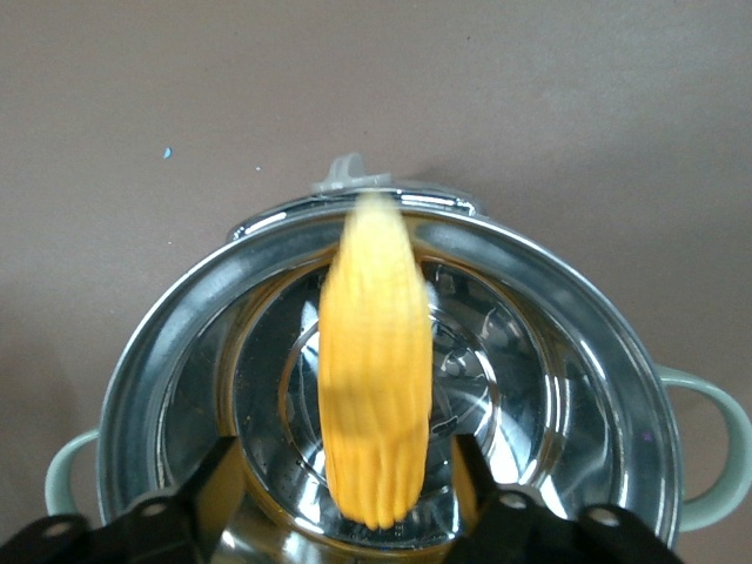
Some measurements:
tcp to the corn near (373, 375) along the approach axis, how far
Around 1.6 centimeters to go.
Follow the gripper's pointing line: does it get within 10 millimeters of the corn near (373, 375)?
No
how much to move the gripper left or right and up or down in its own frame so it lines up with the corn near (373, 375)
It's 0.9 centimeters to the right and 2.2 centimeters up in the gripper's frame.
